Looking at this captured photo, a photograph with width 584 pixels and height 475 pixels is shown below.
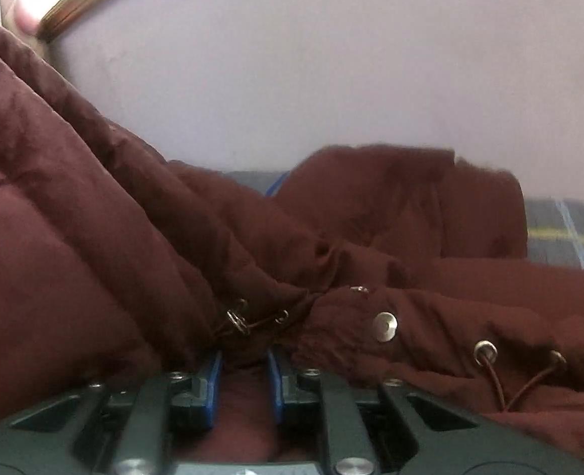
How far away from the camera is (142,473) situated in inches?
2.10

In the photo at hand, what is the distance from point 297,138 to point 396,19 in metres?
0.181

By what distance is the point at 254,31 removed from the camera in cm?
38.2

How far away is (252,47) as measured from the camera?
0.394 metres

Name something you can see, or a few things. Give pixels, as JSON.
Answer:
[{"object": "metal snap", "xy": [384, 326]}, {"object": "jacket", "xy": [49, 234]}]

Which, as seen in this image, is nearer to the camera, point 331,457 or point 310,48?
point 331,457

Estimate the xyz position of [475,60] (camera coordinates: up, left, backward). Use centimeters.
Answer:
(16.7, -17.1, -28.9)

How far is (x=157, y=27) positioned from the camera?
0.438m

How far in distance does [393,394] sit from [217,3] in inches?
17.93

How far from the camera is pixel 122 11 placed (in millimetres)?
451

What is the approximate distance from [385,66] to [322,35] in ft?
0.242

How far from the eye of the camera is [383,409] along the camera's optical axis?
0.085 m

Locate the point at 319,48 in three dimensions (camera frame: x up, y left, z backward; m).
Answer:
(0.200, -0.032, -0.360)

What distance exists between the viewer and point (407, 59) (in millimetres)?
322

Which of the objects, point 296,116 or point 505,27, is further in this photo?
point 296,116

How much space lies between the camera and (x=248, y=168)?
0.481 metres

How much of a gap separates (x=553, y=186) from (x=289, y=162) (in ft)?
0.983
